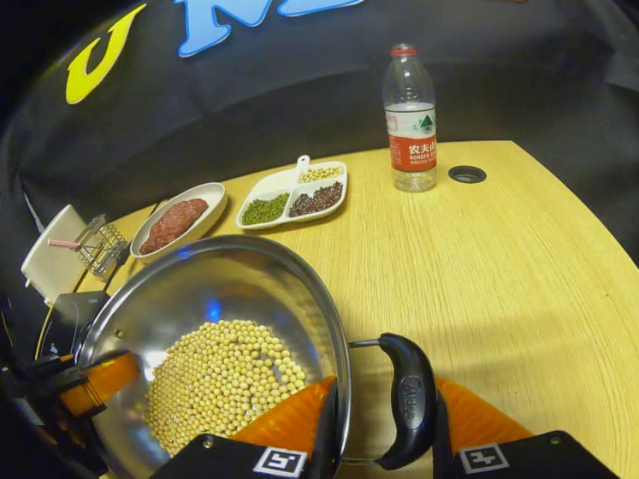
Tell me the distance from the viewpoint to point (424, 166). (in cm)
31.2
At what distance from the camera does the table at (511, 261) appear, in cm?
20.5
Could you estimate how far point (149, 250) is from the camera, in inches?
16.2
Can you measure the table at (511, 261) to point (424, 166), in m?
0.171
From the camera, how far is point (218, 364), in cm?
20.2
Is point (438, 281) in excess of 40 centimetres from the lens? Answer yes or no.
No
